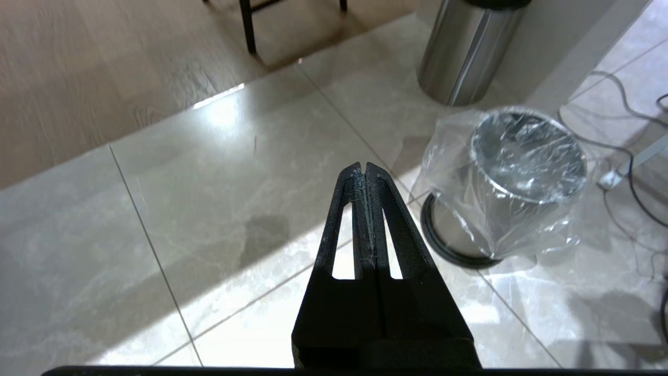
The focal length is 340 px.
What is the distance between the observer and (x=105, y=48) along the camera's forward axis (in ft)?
3.982

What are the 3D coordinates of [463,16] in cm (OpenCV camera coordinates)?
(32.5, -45.3, 84.7)

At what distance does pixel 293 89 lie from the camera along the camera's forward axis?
1117 millimetres

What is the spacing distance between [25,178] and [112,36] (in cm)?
62.8

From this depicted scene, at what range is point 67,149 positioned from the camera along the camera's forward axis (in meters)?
0.990

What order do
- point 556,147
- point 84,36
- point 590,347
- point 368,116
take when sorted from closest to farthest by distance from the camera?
1. point 556,147
2. point 590,347
3. point 368,116
4. point 84,36

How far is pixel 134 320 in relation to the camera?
0.753 meters

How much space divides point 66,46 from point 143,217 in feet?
2.772

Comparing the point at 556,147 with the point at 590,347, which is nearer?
the point at 556,147

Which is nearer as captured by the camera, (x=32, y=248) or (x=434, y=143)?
(x=434, y=143)

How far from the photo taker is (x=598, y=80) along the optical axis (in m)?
1.136

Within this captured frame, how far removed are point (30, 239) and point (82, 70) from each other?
2.084ft

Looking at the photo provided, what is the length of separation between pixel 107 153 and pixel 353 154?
2.345ft

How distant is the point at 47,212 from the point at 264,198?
1.881ft

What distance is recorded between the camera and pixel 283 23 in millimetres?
1291

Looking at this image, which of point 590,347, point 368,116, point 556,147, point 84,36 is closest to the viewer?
point 556,147

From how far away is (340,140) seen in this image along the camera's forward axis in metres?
1.019

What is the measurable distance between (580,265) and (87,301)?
1.184m

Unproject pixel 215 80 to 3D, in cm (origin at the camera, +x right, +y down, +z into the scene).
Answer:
(-40.4, -38.9, 113.8)

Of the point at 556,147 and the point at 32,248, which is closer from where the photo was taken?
the point at 556,147

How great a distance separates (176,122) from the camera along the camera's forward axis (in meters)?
1.035

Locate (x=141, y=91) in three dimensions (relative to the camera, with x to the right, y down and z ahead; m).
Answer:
(-0.641, -0.345, 1.109)

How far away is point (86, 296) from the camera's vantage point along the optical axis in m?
0.781
